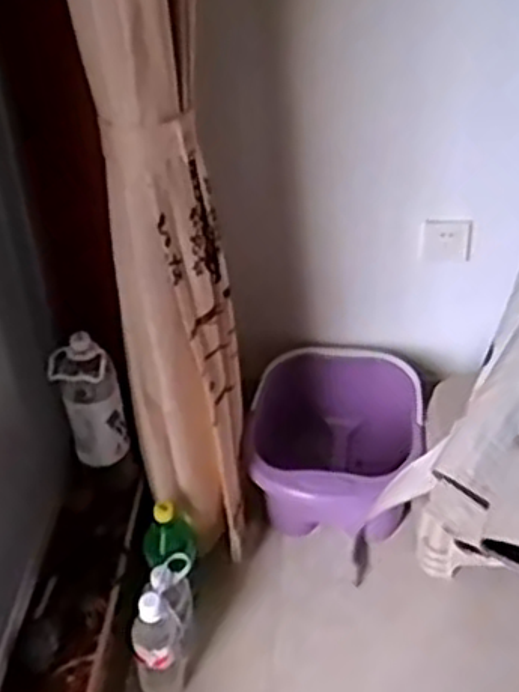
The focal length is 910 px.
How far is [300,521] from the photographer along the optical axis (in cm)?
171.0

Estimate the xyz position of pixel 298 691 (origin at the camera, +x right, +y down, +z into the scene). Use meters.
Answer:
(0.069, 0.558, 1.537)

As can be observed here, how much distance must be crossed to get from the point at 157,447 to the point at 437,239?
0.678 m

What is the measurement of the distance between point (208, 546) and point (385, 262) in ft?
2.202

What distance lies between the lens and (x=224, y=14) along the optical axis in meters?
1.576

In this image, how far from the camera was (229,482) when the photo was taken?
158.0 centimetres

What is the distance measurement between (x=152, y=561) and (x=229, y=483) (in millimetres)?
174

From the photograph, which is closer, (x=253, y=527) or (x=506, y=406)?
(x=506, y=406)

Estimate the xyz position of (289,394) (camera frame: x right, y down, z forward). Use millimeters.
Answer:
(68, 101, 1945)

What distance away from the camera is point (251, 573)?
5.613 feet

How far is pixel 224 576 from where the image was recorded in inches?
66.39

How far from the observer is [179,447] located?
149.6cm

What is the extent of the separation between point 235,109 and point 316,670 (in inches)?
40.02

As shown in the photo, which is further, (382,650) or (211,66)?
(211,66)

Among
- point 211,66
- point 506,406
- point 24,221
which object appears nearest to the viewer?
point 506,406

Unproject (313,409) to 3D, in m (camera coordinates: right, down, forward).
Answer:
(0.119, 0.133, 1.948)

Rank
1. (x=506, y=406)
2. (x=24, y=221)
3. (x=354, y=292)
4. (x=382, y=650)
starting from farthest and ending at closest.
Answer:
(x=354, y=292), (x=382, y=650), (x=24, y=221), (x=506, y=406)

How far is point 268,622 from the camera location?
1607 millimetres

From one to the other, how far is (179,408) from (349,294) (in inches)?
26.60

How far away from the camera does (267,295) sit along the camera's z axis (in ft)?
6.830

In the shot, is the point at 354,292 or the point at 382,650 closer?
the point at 382,650

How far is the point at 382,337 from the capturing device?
205.3 cm

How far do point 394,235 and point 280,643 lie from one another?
790 millimetres
